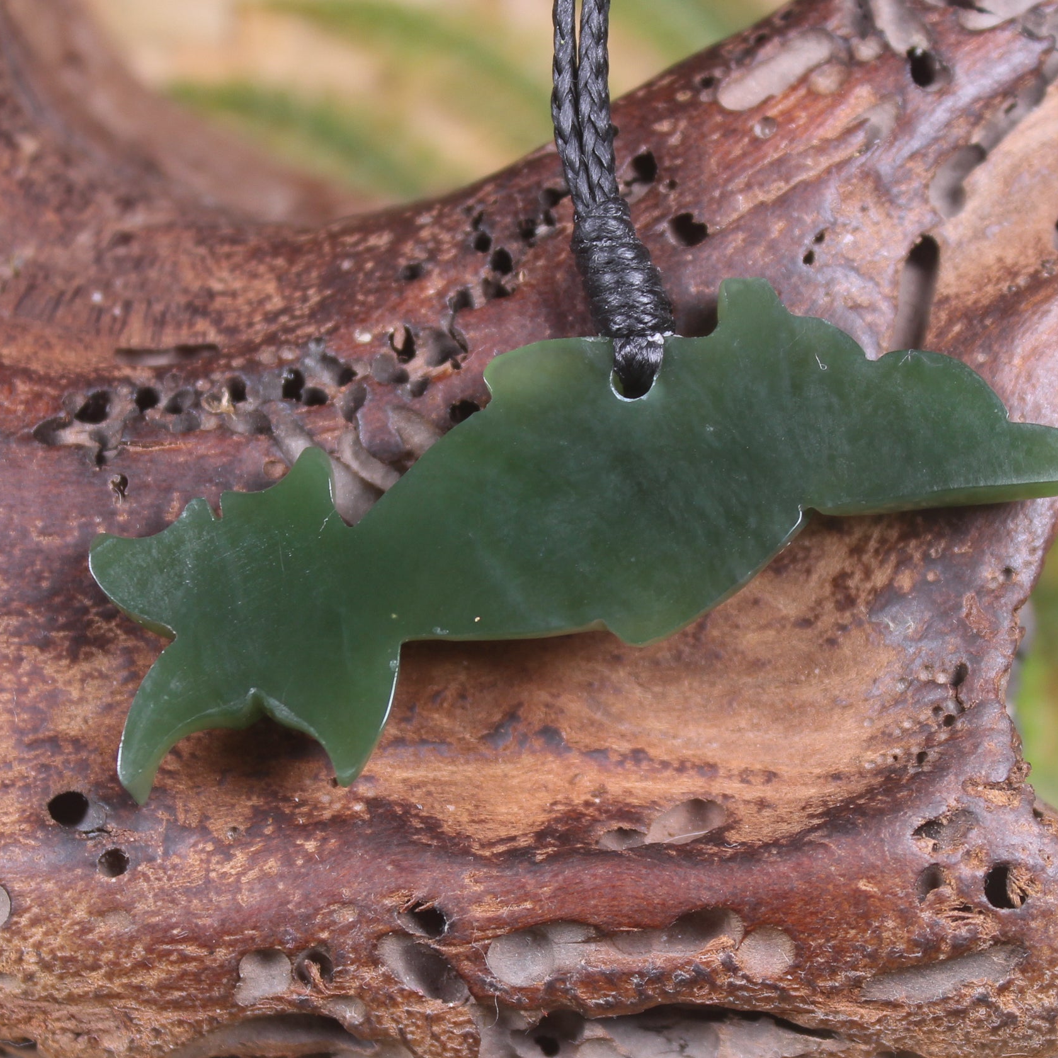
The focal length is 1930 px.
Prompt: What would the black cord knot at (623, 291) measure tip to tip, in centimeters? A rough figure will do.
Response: 1 cm.

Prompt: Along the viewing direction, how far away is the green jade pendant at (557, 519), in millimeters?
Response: Depth: 103 mm.

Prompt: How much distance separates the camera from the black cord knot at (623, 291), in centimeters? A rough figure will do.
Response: It's roughly 10 cm from the lens.

